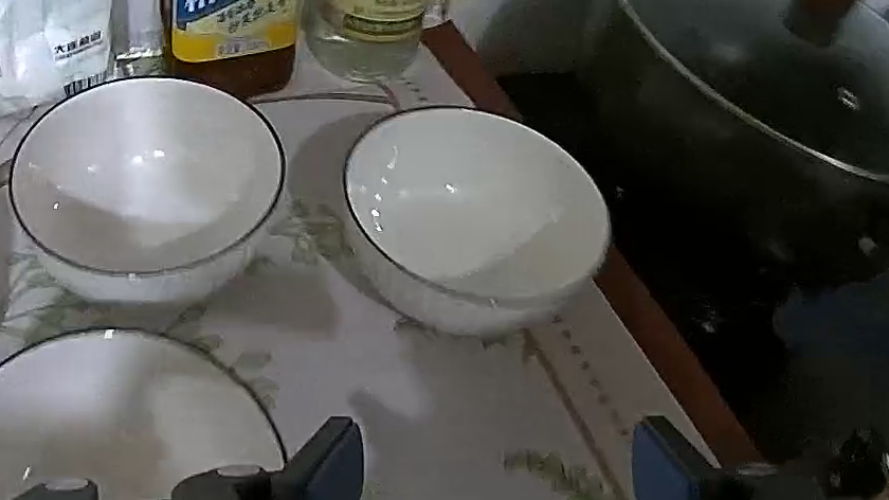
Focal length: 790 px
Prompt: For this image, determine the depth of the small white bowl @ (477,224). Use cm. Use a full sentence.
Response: The small white bowl @ (477,224) lies at roughly 39.2 centimeters from the camera.

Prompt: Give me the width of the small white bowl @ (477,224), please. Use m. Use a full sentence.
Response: The small white bowl @ (477,224) is roughly 0.119 meters across.

